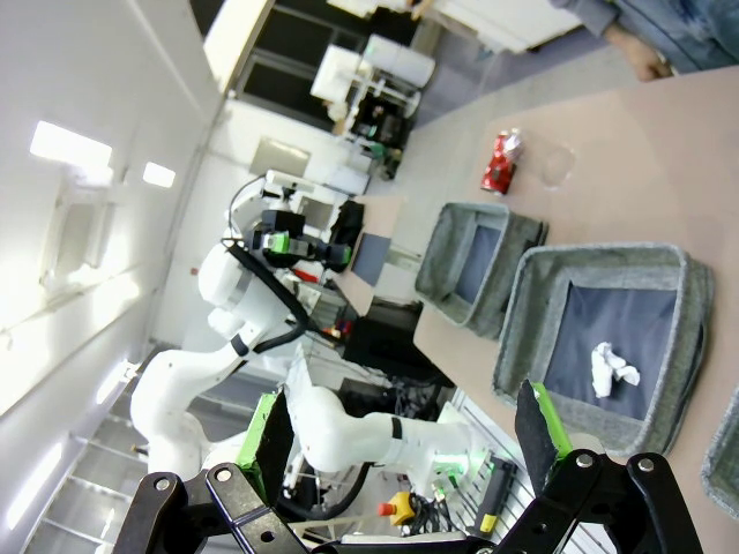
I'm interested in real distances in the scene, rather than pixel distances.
From the spot at pixel [375, 201] to the spot at pixel [62, 125] it is 2014 mm.
The camera's distance to the spot at pixel [418, 514] comes out to 978 mm.
The z-distance from the camera to the spot at pixel [62, 125] is 1914 mm.
Out of the spot at pixel [292, 148] and the spot at pixel [583, 344], closest to the camera is the spot at pixel [583, 344].
Measured point to point, the spot at pixel [583, 344] and the spot at pixel [565, 209] are 243 mm apart.
In camera coordinates, the spot at pixel [375, 201] has a depth of 2409 mm.
Between the spot at pixel [643, 222] and the spot at pixel [565, 209], the object deeper in the scene is the spot at pixel [565, 209].
